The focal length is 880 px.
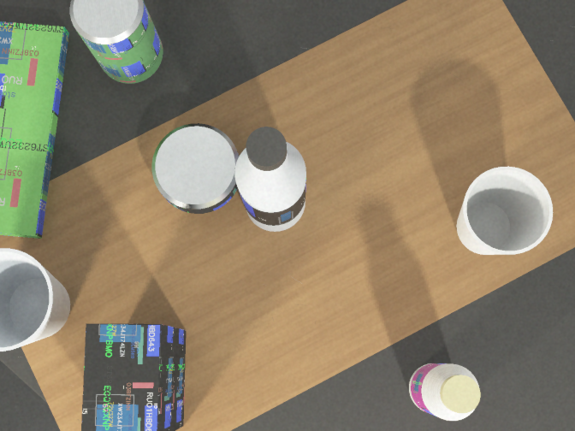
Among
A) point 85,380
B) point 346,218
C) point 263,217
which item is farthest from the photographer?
point 346,218

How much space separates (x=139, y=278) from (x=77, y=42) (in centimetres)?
25.3

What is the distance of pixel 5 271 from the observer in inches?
32.19

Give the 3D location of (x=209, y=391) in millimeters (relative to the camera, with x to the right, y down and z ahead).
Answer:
(-75, 169, 850)

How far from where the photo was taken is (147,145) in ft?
2.919

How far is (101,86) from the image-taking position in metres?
0.901

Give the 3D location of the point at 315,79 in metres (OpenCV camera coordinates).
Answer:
(0.028, -0.138, 0.898)

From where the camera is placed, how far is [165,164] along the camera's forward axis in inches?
33.49

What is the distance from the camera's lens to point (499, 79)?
0.896 metres

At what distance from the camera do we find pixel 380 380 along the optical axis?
85.0 cm

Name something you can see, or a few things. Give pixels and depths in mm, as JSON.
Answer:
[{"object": "cup", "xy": [7, 300], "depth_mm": 856}, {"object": "can", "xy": [119, 37], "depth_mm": 783}]

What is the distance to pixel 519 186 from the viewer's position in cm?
80.6

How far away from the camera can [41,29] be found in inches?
35.14

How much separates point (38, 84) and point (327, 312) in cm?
36.5

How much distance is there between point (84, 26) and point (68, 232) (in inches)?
8.24

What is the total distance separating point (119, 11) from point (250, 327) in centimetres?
31.9

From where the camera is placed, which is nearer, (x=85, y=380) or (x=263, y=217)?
(x=85, y=380)
